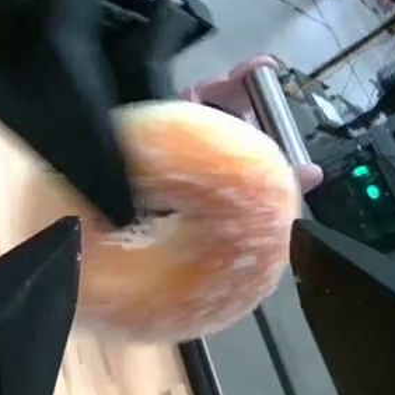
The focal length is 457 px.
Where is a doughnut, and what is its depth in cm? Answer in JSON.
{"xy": [207, 227], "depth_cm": 13.2}
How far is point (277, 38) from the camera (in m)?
4.02
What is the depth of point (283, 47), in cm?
396.9
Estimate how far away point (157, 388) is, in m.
0.45
